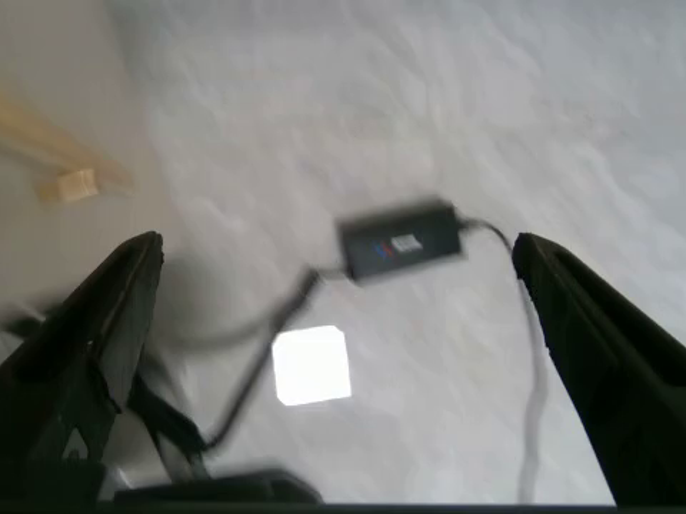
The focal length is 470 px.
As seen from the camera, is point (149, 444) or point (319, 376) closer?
point (149, 444)

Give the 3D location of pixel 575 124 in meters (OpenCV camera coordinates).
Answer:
(0.429, -0.246, 0.902)

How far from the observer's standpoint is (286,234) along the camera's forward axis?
79.8cm

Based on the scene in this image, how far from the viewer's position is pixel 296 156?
790mm

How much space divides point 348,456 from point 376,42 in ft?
2.397

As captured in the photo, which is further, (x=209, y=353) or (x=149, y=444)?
(x=209, y=353)

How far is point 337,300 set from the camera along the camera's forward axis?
82.1cm

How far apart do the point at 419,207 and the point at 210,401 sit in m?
0.496

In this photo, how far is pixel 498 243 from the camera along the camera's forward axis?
2.887ft

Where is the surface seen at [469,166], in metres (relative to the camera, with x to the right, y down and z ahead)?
(0.227, -0.165, 0.866)

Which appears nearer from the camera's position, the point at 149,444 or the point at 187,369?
the point at 149,444

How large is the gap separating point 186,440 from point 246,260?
12.17 inches

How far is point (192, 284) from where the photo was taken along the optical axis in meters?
0.770

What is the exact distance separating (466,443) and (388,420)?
0.531ft

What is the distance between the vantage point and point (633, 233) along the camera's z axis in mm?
937

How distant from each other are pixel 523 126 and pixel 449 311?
36.7cm

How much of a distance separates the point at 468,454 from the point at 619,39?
0.831 meters

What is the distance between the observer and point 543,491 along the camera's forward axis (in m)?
0.932

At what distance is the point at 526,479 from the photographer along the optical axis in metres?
0.925

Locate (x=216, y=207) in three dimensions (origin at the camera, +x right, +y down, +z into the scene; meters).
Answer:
(-0.211, -0.082, 0.765)

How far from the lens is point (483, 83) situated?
86.2 cm
